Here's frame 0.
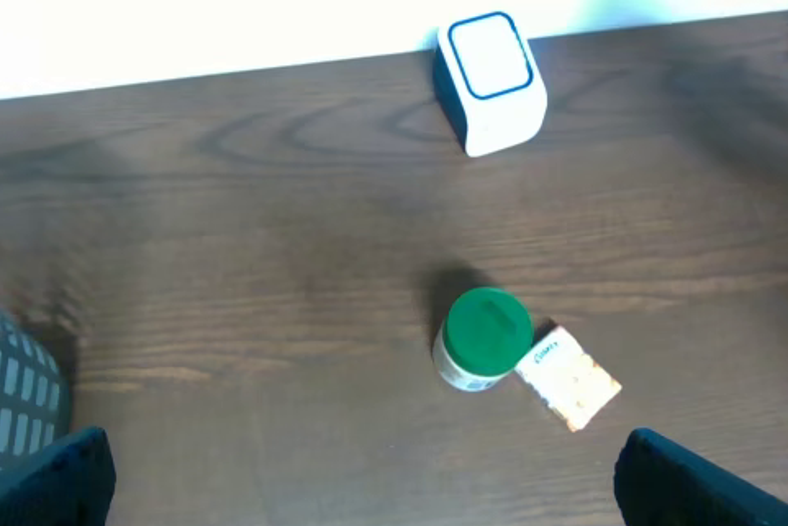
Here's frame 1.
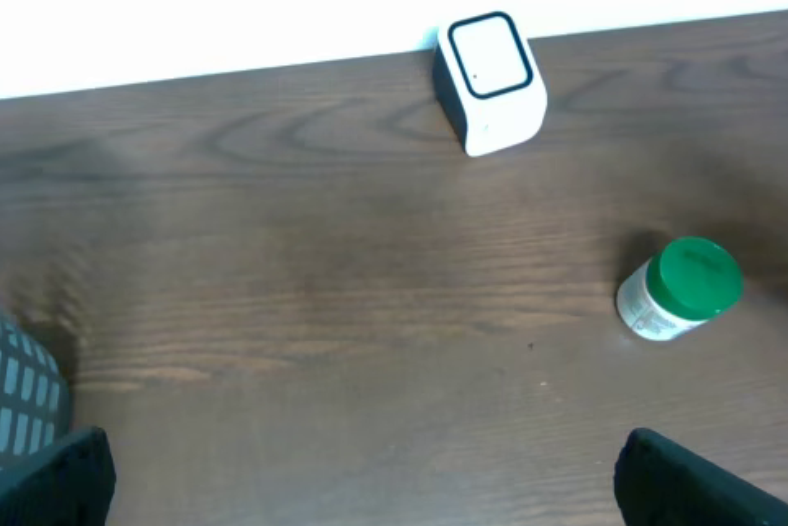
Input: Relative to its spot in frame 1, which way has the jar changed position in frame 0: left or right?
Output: Left
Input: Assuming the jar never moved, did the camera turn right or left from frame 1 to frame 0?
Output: Right
